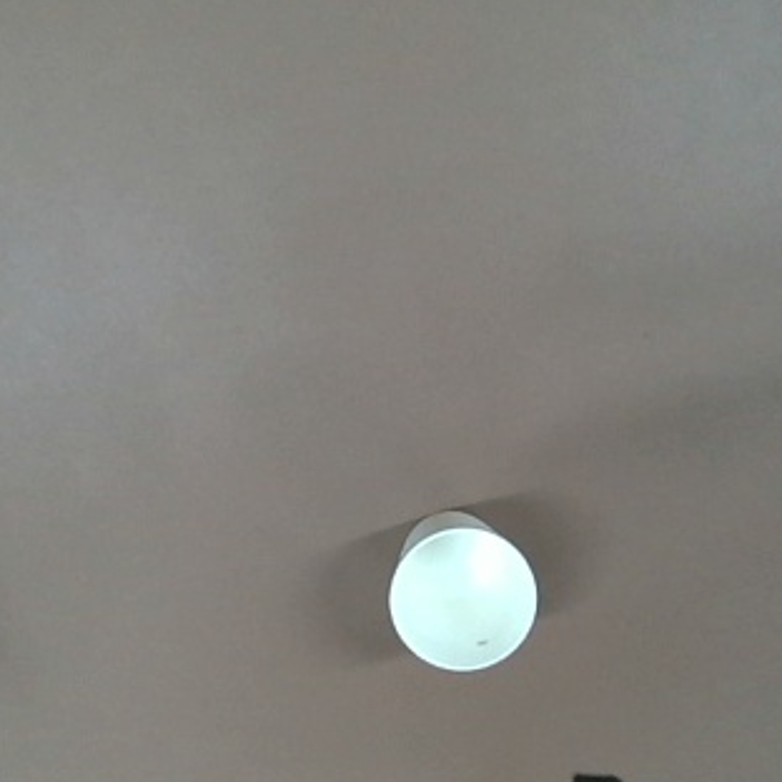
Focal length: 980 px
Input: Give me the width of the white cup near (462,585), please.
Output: roughly 7.7 cm
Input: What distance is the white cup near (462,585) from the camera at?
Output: roughly 51.3 cm
